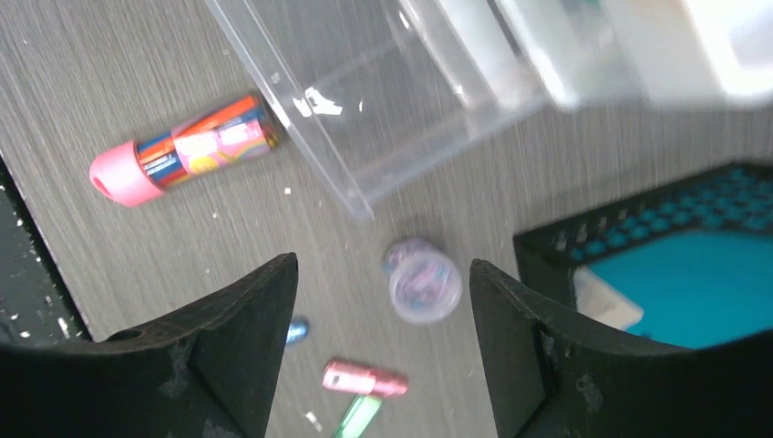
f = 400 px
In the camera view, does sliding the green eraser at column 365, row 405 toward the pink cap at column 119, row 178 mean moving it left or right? left
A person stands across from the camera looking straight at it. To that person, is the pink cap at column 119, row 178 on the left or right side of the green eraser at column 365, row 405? right
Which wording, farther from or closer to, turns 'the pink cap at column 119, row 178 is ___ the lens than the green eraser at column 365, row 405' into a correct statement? closer to
